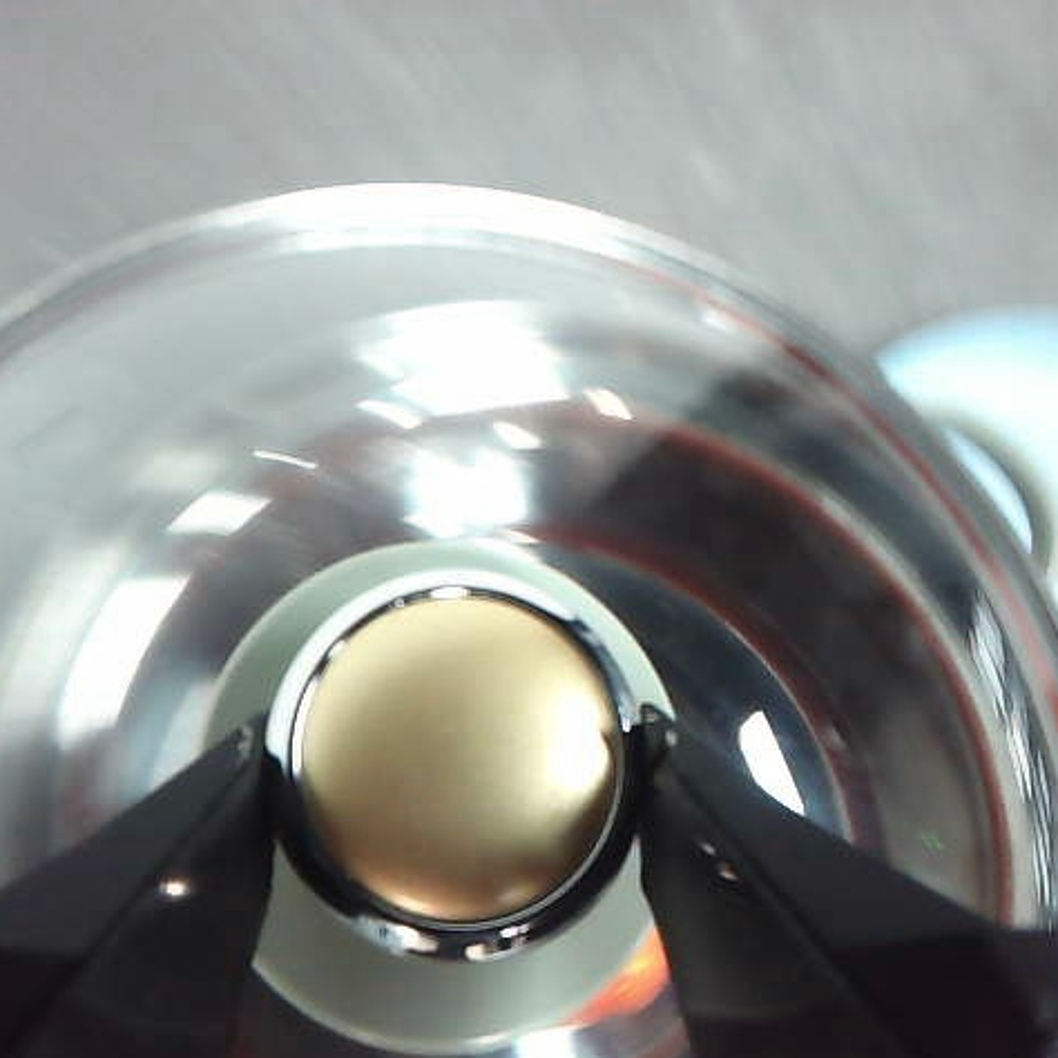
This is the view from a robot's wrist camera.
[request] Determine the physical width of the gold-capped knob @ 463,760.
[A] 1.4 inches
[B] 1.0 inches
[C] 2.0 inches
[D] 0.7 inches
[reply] A
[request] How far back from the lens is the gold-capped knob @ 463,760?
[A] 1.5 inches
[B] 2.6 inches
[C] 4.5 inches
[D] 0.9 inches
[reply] C
